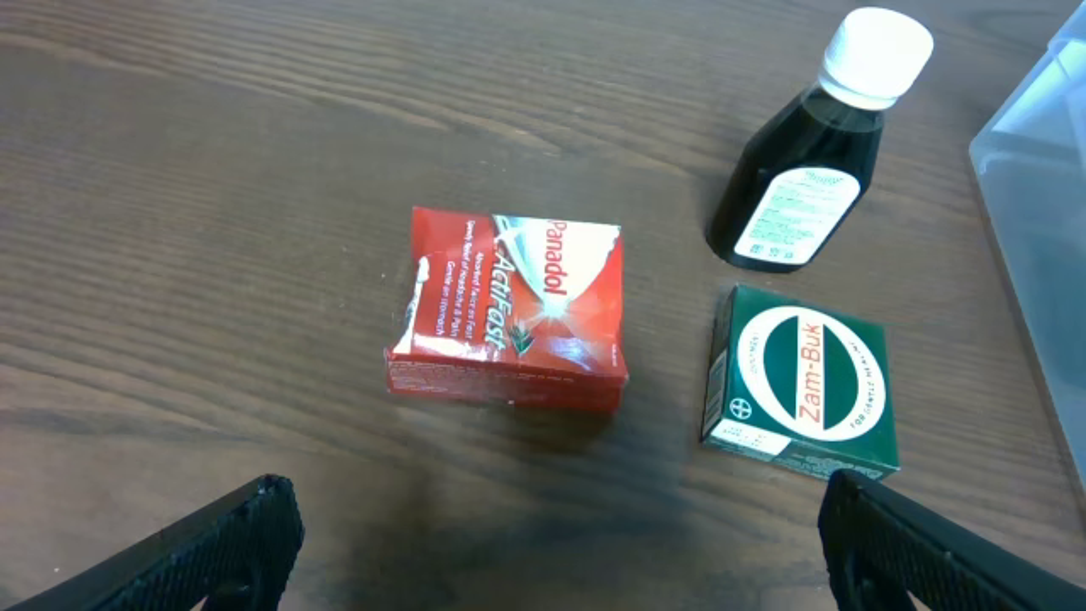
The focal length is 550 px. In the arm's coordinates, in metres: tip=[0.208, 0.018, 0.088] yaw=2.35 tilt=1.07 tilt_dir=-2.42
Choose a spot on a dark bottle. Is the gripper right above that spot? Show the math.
Dark bottle: at (805, 168)
Going straight down, the gripper lands at: (509, 589)
Offset right in the image: about 0.103 m
Offset up in the image: about 0.137 m
Image right, in the arm's axes = (cos(yaw), sin(yaw)) = (cos(2.35), sin(2.35)) = (-0.703, 0.711)
Image up, in the arm's axes = (-sin(yaw), cos(yaw)) = (-0.711, -0.703)
Move = offset right * image right + offset up * image up = 0.103 * (-0.703, 0.711) + 0.137 * (-0.711, -0.703) = (-0.170, -0.023) m
New position = tip + move = (0.208, 0.018) + (-0.170, -0.023) = (0.038, -0.005) m
Length of the move = sqrt((-0.170)^2 + (-0.023)^2) = 0.172 m
Lined up (within 0.02 m)? 0.172 >= 0.02, so no
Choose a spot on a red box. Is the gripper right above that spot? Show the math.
Red box: at (511, 338)
Going straight down, the gripper lands at: (509, 589)
Offset right in the image: about -0.005 m
Offset up in the image: about 0.074 m
Image right, in the arm's axes = (cos(yaw), sin(yaw)) = (cos(2.35), sin(2.35)) = (-0.703, 0.711)
Image up, in the arm's axes = (-sin(yaw), cos(yaw)) = (-0.711, -0.703)
Move = offset right * image right + offset up * image up = -0.005 * (-0.703, 0.711) + 0.074 * (-0.711, -0.703) = (-0.049, -0.056) m
New position = tip + move = (0.208, 0.018) + (-0.049, -0.056) = (0.159, -0.038) m
Length of the move = sqrt((-0.049)^2 + (-0.056)^2) = 0.074 m
Lined up (within 0.02 m)? 0.074 >= 0.02, so no
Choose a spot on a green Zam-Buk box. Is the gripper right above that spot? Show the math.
Green Zam-Buk box: at (798, 391)
Going straight down, the gripper lands at: (509, 589)
Offset right in the image: about 0.099 m
Offset up in the image: about 0.062 m
Image right, in the arm's axes = (cos(yaw), sin(yaw)) = (cos(2.35), sin(2.35)) = (-0.703, 0.711)
Image up, in the arm's axes = (-sin(yaw), cos(yaw)) = (-0.711, -0.703)
Move = offset right * image right + offset up * image up = 0.099 * (-0.703, 0.711) + 0.062 * (-0.711, -0.703) = (-0.114, 0.027) m
New position = tip + move = (0.208, 0.018) + (-0.114, 0.027) = (0.094, 0.045) m
Length of the move = sqrt((-0.114)^2 + 0.027^2) = 0.117 m
Lined up (within 0.02 m)? 0.117 >= 0.02, so no
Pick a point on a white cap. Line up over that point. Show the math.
White cap: at (879, 48)
Going straight down, the gripper lands at: (509, 589)
Offset right in the image: about 0.108 m
Offset up in the image: about 0.145 m
Image right, in the arm's axes = (cos(yaw), sin(yaw)) = (cos(2.35), sin(2.35)) = (-0.703, 0.711)
Image up, in the arm's axes = (-sin(yaw), cos(yaw)) = (-0.711, -0.703)
Move = offset right * image right + offset up * image up = 0.108 * (-0.703, 0.711) + 0.145 * (-0.711, -0.703) = (-0.179, -0.025) m
New position = tip + move = (0.208, 0.018) + (-0.179, -0.025) = (0.029, -0.007) m
Length of the move = sqrt((-0.179)^2 + (-0.025)^2) = 0.181 m
Already lined up (within 0.02 m)? 0.181 >= 0.02, so no
